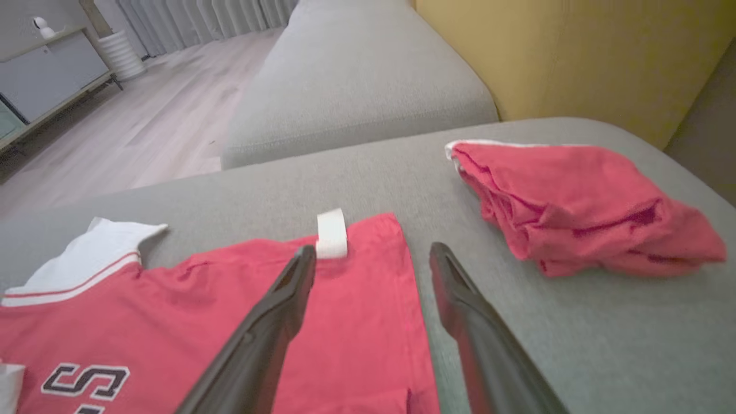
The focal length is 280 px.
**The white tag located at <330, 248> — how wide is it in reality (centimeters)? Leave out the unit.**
2.5

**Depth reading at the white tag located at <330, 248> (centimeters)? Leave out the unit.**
23.1

